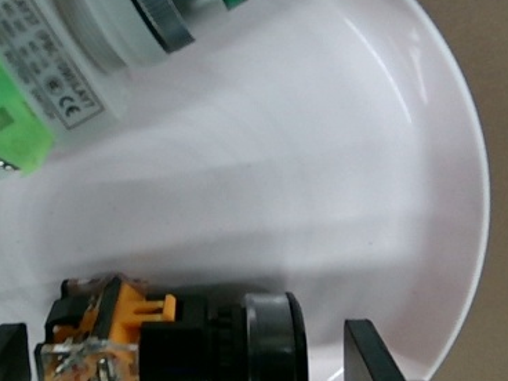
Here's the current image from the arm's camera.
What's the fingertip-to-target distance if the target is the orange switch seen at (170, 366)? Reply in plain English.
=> Close to 3.2 centimetres.
